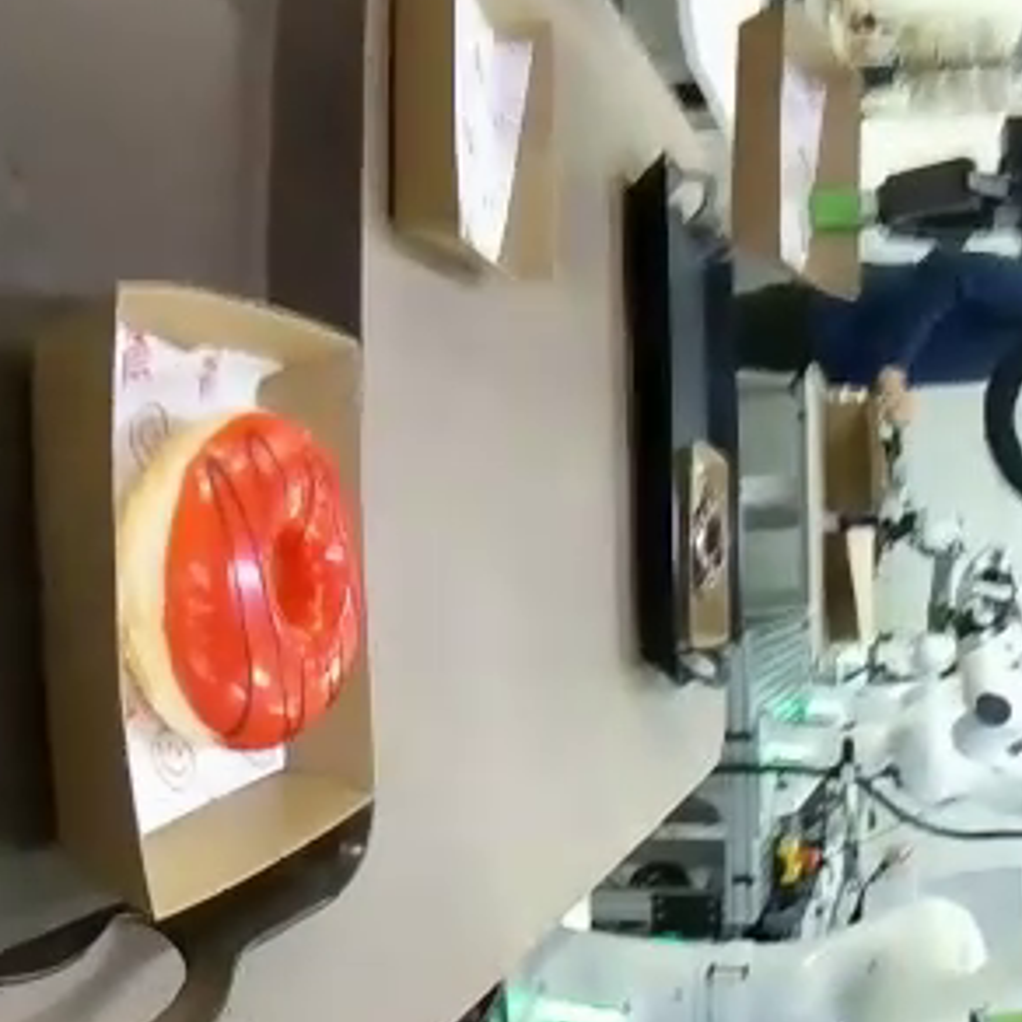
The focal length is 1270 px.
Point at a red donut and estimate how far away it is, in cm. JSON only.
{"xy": [236, 544], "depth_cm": 30.7}
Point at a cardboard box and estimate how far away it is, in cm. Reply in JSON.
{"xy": [180, 862], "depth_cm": 29.6}
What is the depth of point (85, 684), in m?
0.26
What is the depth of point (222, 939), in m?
0.33
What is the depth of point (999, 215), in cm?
68.8
